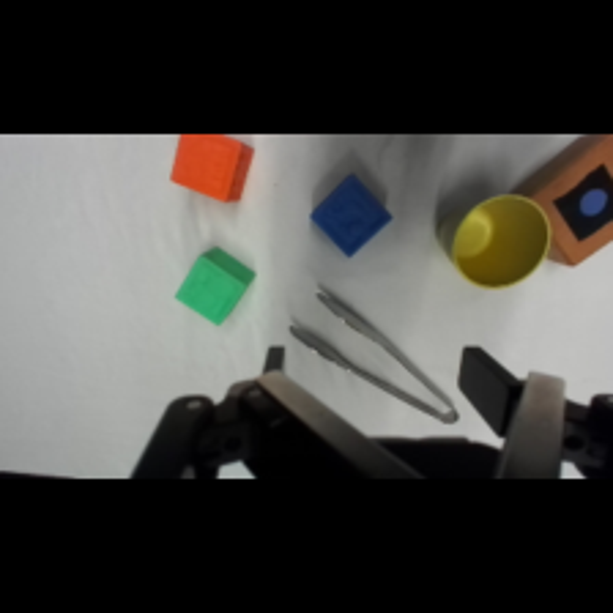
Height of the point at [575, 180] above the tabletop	0.037 m
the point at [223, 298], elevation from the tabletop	0.050 m
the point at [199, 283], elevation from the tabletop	0.050 m
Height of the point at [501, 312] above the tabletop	0.000 m
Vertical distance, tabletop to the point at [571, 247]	0.036 m
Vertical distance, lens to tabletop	0.372 m
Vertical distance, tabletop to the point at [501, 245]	0.025 m
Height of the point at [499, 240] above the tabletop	0.018 m
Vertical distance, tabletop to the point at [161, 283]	0.000 m
